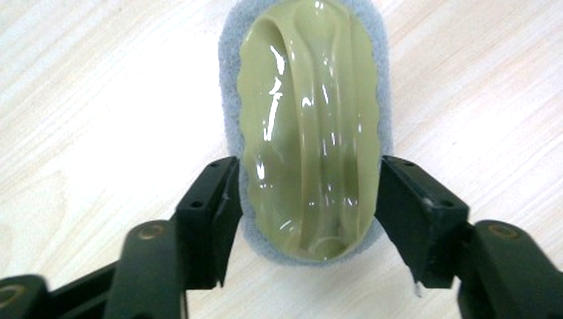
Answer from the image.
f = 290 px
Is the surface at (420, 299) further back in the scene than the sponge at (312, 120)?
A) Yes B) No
A
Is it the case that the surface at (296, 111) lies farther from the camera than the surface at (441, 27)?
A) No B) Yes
A
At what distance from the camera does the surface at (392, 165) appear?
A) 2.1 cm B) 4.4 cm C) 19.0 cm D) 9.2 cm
D
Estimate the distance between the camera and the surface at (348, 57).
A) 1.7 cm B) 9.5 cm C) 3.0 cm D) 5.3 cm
B
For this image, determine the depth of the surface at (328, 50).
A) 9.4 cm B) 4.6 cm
A
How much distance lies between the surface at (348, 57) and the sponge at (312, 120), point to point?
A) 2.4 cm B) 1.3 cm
A
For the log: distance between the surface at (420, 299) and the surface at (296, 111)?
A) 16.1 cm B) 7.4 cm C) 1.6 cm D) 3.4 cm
A
